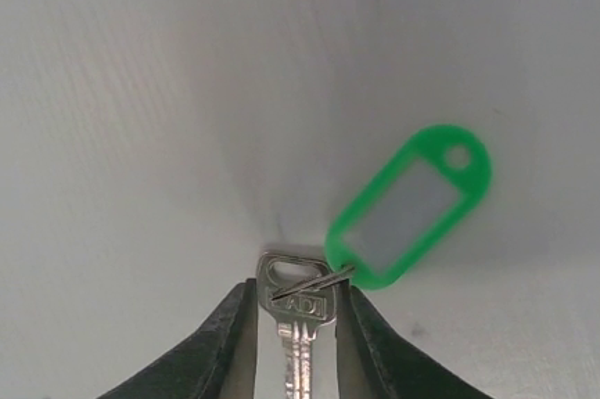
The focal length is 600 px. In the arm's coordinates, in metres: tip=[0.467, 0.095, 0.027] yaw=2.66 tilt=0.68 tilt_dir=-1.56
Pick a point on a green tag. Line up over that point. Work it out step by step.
Green tag: pixel (428, 186)
Spot straight below the gripper: (315, 278)
Gap right in the image: about 0.029 m
Gap up in the image: about 0.027 m
Image right, in the arm's axes = (cos(yaw), sin(yaw)) = (cos(2.66), sin(2.66)) = (-0.886, 0.463)
Image up, in the arm's axes = (-sin(yaw), cos(yaw)) = (-0.463, -0.886)
Move = gap right * image right + gap up * image up = 0.029 * (-0.886, 0.463) + 0.027 * (-0.463, -0.886) = (-0.038, -0.010) m
Target = tip + move = (0.467, 0.095) + (-0.038, -0.010) = (0.429, 0.085) m
Length of the move = sqrt((-0.038)^2 + (-0.010)^2) = 0.039 m
Already lined up (within 0.02 m)? 0.039 >= 0.02, so no
